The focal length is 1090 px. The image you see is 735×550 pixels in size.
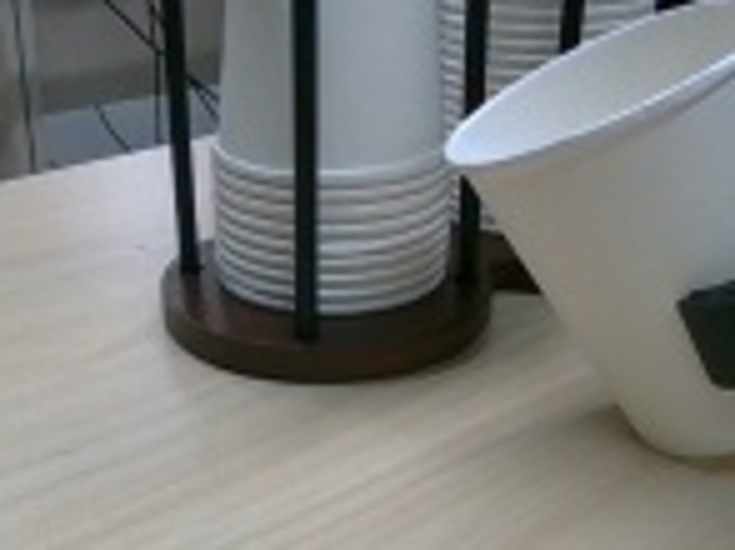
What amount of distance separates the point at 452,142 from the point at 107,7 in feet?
5.199

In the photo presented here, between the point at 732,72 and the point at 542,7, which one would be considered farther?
the point at 542,7

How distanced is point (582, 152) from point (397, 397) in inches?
3.96

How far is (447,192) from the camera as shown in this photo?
1.101 feet

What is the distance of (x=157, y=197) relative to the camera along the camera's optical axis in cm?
46.2

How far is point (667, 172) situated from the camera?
233 mm

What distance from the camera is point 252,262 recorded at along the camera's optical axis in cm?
32.8

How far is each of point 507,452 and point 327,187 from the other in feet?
0.292

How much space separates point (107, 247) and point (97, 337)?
3.14 inches

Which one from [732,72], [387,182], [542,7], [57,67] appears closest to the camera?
[732,72]

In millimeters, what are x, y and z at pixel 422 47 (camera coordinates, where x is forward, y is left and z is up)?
(313, -15, 64)

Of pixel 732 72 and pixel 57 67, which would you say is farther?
pixel 57 67

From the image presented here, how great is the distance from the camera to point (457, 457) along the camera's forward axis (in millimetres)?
278

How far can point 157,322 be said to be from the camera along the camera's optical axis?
34.7cm

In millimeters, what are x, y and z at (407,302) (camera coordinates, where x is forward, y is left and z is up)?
(333, -11, -9)

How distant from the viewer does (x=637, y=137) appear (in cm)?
22.9

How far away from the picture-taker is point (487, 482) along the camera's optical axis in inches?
10.50

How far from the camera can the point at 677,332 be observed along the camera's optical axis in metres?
0.253

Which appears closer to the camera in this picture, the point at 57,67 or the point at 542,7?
the point at 542,7

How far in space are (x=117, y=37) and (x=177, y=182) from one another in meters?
1.510

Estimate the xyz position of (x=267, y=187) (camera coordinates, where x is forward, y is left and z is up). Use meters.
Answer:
(0.314, 0.030, 0.025)

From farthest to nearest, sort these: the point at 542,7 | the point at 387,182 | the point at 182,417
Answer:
the point at 542,7 > the point at 387,182 > the point at 182,417

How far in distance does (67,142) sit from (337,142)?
156.8 centimetres
